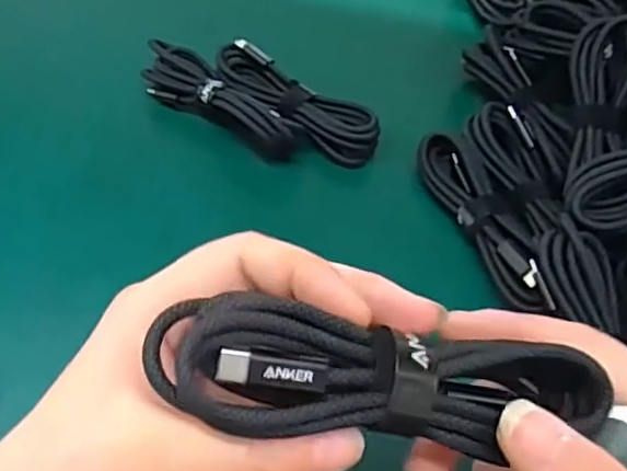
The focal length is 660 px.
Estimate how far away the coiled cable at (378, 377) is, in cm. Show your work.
Edges: (144, 344), (603, 424)
Physical span: about 11.4 cm
Span in the image = sqrt((603 - 144)^2 + (424 - 344)^2) = 466 px
Depth = focal length * physical span / span in the image = 660 * 11.4 / 466 = 16.1 cm
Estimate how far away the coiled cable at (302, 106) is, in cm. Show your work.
Edges: (217, 58), (376, 148)
Physical span: about 10.8 cm
Span in the image = sqrt((376 - 217)^2 + (148 - 58)^2) = 183 px
Depth = focal length * physical span / span in the image = 660 * 10.8 / 183 = 39.0 cm
